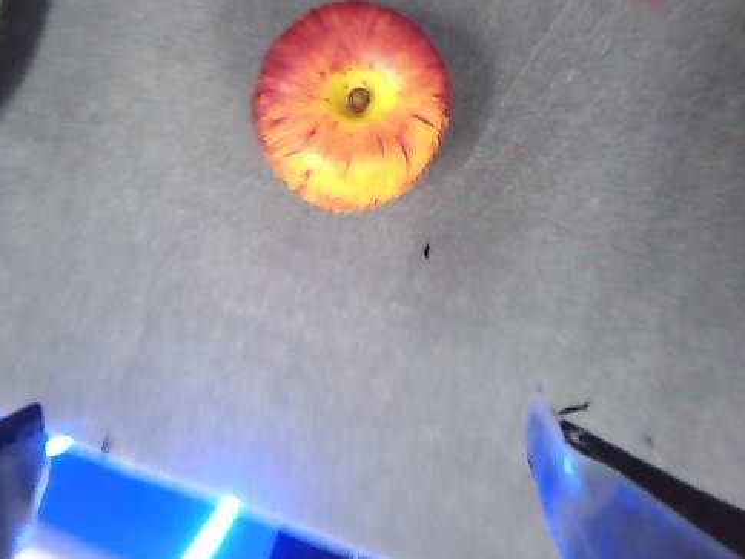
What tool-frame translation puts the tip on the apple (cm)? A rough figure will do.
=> 2 to the right, 5 up, 12 forward
